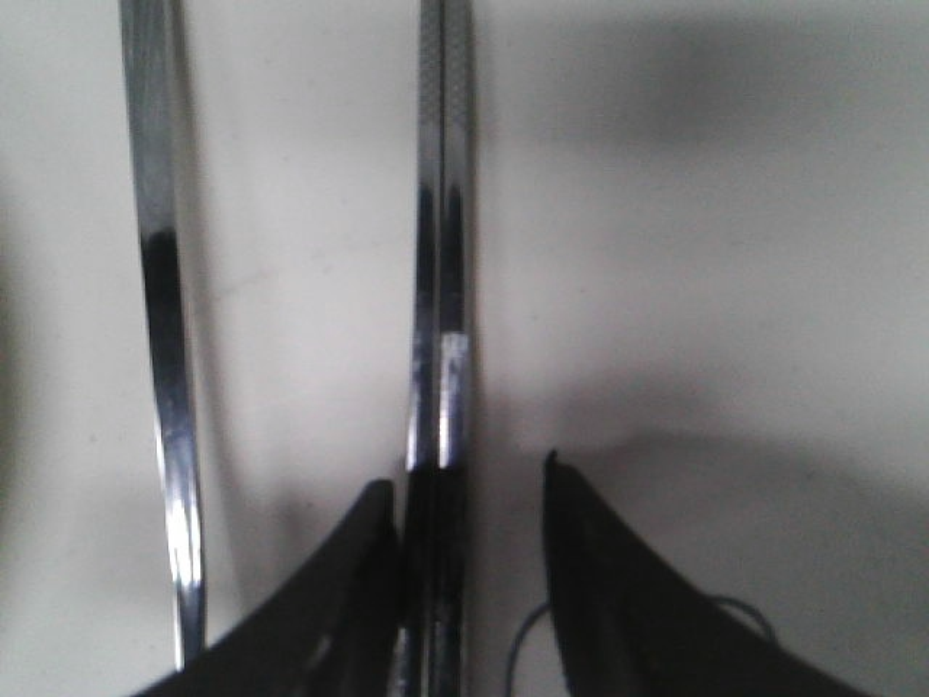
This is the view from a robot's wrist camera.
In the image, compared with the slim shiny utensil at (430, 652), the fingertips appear higher.
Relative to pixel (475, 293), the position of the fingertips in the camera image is lower.
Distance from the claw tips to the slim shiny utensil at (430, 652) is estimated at 0.027 metres.
